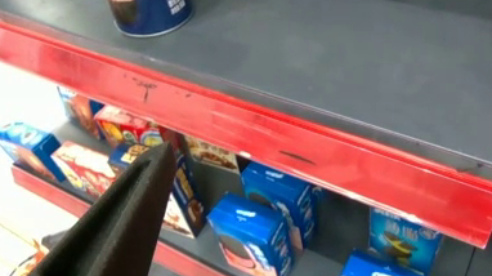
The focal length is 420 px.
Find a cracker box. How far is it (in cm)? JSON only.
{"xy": [250, 227], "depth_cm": 56.7}
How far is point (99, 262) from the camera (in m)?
0.08
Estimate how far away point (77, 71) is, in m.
0.36
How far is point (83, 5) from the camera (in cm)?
38.3
